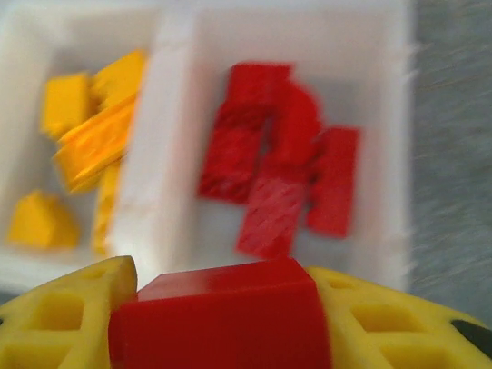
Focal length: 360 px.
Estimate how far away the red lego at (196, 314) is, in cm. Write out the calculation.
Real size: about 3.9 cm
Opposite edges: (112, 314), (324, 314)
Apparent size = 324 - 112 = 212 px
Depth = focal length * real size / apparent size = 360 * 3.9 / 212 = 6.6 cm
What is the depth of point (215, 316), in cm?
6.4
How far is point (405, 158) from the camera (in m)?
0.16
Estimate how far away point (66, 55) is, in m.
0.27
